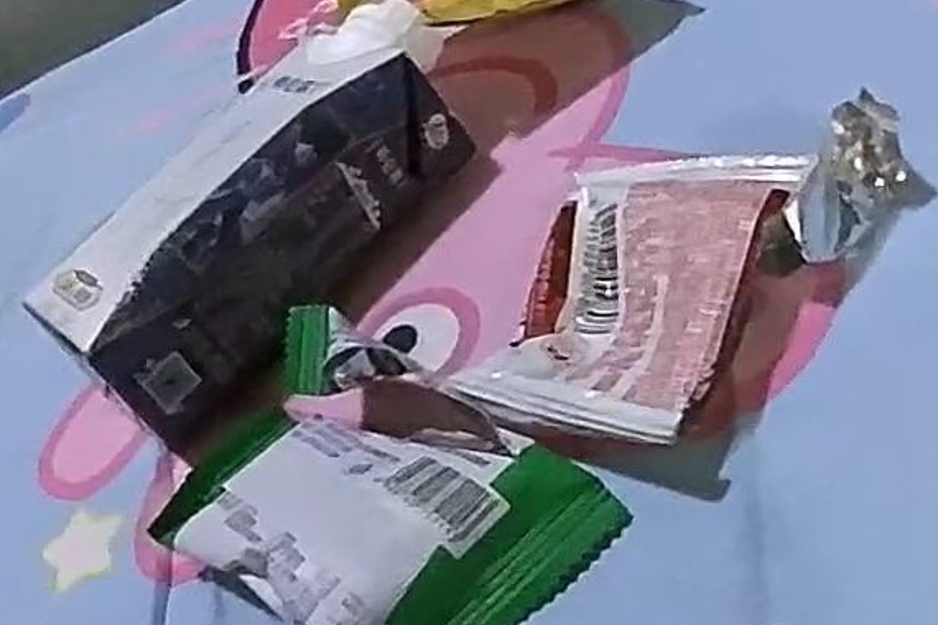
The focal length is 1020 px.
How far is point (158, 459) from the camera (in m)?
0.267
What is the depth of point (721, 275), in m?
0.192
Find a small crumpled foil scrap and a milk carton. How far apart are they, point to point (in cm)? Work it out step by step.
Small crumpled foil scrap: at (864, 178), depth ~ 19.7 cm
Milk carton: at (247, 236), depth ~ 24.5 cm
Gap in the image plane ~ 13.7 cm
Depth gap = 24.5 - 19.7 = 4.8 cm
Straight-line distance = sqrt(gap in the image plane**2 + depth gap**2) = sqrt(13.7**2 + 4.8**2) = 14.5 cm
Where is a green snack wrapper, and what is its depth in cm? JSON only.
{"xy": [395, 548], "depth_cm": 18.7}
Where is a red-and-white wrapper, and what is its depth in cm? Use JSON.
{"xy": [642, 301], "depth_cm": 20.9}
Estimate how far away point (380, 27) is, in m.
0.264
